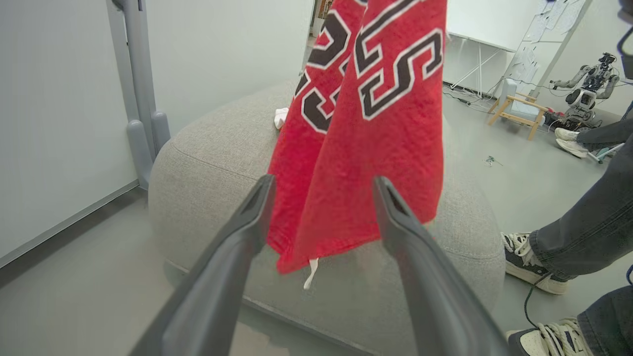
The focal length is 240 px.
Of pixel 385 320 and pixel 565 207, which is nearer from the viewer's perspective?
pixel 385 320

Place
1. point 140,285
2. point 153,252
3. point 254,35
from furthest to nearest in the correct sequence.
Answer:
point 254,35
point 153,252
point 140,285

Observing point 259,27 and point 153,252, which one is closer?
point 153,252

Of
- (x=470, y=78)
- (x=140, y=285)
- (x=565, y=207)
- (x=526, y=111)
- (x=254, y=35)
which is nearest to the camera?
(x=140, y=285)

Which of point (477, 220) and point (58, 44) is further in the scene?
point (58, 44)

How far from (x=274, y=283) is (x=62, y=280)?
449 millimetres

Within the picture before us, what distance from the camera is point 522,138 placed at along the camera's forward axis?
2142mm

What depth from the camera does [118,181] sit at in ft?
1.812

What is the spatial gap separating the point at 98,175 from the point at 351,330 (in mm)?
592

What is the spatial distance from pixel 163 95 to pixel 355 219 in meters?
0.616

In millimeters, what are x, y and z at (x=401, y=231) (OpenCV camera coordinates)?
(28, 20, 78)

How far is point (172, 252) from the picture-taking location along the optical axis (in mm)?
390

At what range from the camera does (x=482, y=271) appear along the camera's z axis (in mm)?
286

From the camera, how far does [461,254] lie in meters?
0.288

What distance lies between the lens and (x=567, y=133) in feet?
6.684

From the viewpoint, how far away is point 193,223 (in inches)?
13.33

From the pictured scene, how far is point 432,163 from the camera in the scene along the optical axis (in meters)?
0.160

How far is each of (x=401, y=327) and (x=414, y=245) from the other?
313 millimetres

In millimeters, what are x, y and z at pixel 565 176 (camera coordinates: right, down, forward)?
(1731, 49, 1595)

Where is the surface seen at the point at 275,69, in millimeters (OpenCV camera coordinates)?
(-185, -449, 1079)

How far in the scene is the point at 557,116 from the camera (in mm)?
2367

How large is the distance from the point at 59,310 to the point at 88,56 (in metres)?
0.461

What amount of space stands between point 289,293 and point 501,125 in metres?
2.840
